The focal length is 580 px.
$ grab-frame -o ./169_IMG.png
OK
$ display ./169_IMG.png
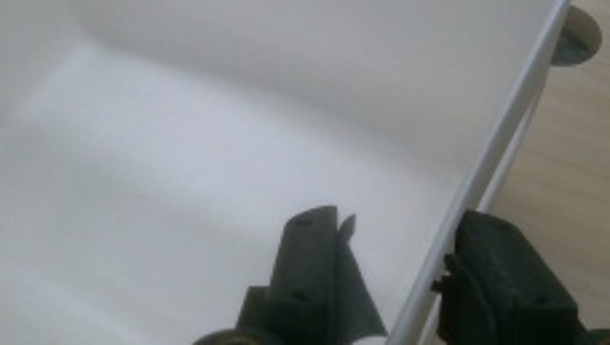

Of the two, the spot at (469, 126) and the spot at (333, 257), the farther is the spot at (469, 126).
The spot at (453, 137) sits 25 centimetres from the camera.
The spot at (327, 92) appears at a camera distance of 28 centimetres.
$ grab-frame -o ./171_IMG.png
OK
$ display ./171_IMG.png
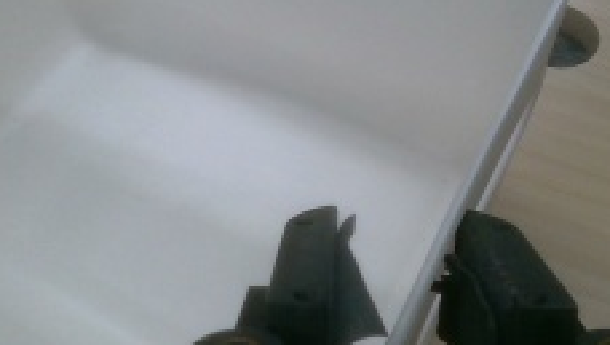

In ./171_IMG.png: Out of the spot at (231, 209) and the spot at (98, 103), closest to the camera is the spot at (231, 209).
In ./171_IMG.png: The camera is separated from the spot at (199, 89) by 31 centimetres.
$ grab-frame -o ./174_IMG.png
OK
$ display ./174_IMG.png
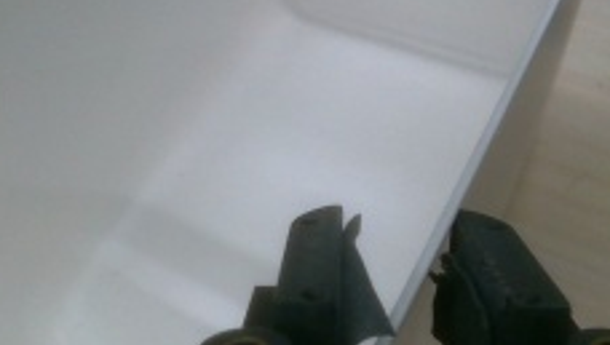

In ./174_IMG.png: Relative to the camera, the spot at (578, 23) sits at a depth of 32 centimetres.
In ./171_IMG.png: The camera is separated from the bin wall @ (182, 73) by 31 centimetres.
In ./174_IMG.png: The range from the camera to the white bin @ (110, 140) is 27 centimetres.
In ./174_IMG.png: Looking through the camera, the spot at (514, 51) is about 29 centimetres away.
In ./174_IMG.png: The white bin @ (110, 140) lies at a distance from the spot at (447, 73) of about 17 centimetres.
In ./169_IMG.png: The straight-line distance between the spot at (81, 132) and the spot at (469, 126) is 19 centimetres.
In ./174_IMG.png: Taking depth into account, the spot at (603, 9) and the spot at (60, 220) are 30 centimetres apart.
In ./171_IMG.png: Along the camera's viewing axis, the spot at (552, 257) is 25 centimetres out.
